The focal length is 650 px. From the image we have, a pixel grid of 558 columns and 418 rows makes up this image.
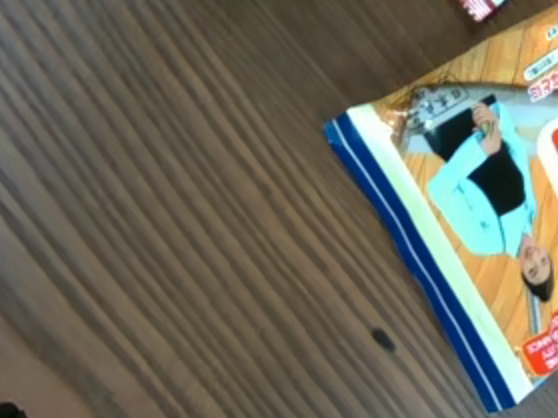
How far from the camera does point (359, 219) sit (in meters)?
0.262

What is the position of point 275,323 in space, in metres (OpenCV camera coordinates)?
(-0.001, 0.046, 0.266)

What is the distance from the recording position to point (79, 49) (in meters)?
0.242

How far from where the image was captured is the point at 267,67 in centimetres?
24.9

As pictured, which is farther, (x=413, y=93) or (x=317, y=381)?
(x=317, y=381)

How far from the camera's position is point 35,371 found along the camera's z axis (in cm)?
25.9

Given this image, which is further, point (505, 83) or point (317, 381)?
point (317, 381)

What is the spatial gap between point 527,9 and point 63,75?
0.181 metres

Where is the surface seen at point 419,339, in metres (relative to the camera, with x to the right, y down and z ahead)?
(0.060, 0.056, 0.273)

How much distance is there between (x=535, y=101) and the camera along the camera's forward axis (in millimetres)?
240

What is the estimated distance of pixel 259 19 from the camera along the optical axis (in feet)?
0.806

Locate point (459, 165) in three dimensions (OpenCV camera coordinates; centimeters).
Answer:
(6.8, -1.6, 23.7)

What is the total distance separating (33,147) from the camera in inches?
9.66

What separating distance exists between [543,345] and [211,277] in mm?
133

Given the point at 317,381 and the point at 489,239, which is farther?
the point at 317,381

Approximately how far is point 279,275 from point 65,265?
8.0cm

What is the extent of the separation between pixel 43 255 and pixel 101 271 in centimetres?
2.1

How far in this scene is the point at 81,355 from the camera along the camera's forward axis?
0.852 feet

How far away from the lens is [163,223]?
10.02 inches

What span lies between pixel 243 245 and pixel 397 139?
0.073m
